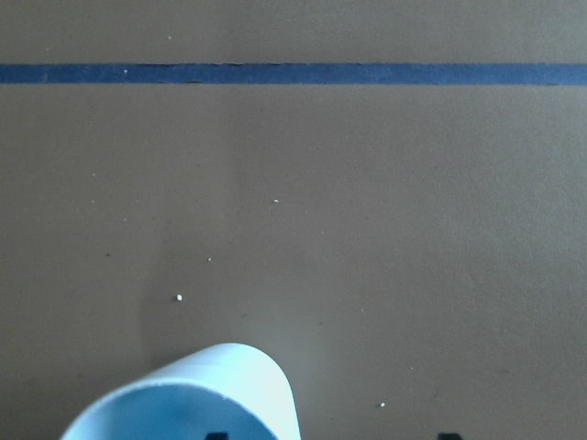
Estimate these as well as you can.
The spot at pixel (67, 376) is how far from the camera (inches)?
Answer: 8.2 inches
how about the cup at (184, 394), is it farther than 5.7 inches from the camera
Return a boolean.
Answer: true
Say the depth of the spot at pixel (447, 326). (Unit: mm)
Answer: 198 millimeters
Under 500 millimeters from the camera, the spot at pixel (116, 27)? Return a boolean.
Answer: true
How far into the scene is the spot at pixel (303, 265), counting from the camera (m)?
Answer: 0.203 meters
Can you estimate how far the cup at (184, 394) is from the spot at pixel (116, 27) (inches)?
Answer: 7.2 inches
